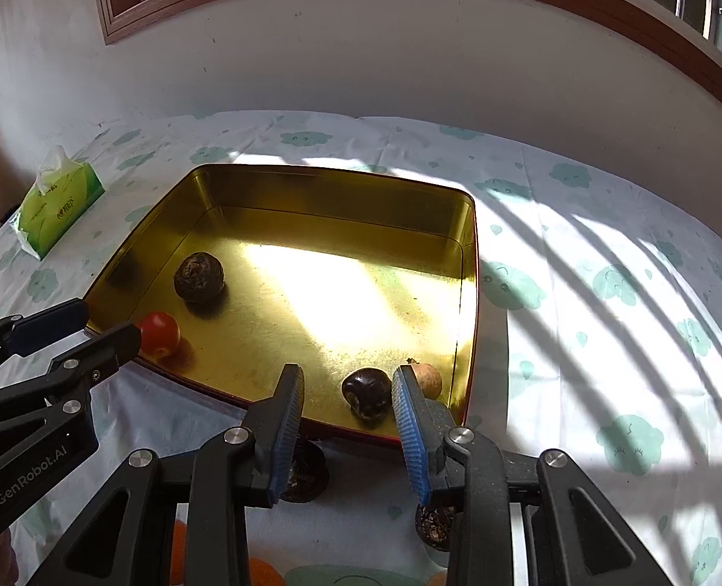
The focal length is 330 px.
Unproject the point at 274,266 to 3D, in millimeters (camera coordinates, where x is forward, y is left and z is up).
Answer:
(237, 64, 20)

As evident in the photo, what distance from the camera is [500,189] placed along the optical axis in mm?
305

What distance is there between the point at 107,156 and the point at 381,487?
62.3 centimetres

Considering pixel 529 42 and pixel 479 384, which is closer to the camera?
pixel 479 384

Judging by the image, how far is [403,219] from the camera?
0.250 m

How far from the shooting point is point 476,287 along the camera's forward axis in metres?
0.162

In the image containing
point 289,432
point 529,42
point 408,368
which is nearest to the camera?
point 289,432

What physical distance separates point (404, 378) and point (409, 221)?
0.546 ft

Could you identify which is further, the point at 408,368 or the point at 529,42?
the point at 529,42

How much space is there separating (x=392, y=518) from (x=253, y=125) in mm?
475

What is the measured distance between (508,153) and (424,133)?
0.110 m

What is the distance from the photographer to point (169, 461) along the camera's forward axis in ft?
0.217

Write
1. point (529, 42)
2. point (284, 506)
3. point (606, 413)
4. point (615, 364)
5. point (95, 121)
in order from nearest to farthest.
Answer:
1. point (284, 506)
2. point (606, 413)
3. point (615, 364)
4. point (529, 42)
5. point (95, 121)

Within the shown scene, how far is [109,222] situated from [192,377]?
0.248m

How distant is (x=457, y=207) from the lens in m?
0.224

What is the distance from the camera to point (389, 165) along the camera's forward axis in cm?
32.5

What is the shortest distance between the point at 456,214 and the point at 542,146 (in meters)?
0.389

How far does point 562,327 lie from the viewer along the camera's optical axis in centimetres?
20.3

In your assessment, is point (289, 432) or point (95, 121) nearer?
point (289, 432)

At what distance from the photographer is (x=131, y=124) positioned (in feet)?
1.601

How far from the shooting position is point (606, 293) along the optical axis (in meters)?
0.222

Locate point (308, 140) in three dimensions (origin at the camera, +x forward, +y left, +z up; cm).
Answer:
(36.9, 6.4, 19.0)

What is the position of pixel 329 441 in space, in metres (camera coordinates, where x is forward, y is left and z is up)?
(0.161, 0.016, -0.080)
